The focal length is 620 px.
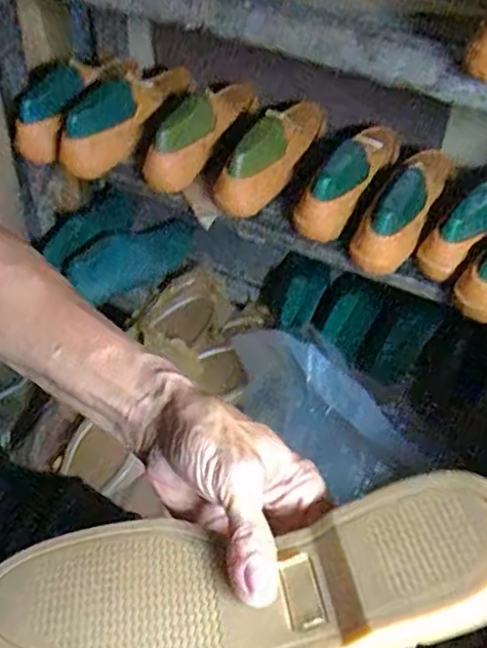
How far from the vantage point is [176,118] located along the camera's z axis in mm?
952

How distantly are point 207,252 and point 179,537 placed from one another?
0.913 meters

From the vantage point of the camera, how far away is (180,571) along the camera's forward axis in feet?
1.080

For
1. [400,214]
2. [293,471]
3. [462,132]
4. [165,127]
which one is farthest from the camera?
[462,132]

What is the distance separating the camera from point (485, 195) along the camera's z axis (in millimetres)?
817

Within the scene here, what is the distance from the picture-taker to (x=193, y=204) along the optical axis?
936 mm

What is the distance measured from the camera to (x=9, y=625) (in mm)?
306

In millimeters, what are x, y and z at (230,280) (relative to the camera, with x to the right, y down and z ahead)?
(-26, -85, 1221)

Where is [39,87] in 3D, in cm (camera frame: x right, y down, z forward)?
(-31.2, -36.0, 96.0)

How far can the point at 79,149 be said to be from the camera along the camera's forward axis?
969 millimetres

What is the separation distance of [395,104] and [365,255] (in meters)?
0.455

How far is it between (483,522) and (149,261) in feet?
3.188

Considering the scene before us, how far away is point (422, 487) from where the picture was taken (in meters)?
0.324

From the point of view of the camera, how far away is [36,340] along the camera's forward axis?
0.412m

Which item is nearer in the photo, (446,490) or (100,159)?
(446,490)

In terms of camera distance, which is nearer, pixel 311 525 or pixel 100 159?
pixel 311 525

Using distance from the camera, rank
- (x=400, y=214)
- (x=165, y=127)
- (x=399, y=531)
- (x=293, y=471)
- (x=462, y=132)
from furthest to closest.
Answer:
(x=462, y=132) > (x=165, y=127) > (x=400, y=214) > (x=293, y=471) > (x=399, y=531)

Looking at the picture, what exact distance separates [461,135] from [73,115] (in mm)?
652

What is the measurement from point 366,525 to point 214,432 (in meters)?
0.096

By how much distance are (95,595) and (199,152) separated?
763 mm

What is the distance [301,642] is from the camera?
29.1cm

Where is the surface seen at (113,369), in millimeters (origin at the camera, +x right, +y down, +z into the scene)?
(-84, 29, 397)

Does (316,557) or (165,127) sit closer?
(316,557)
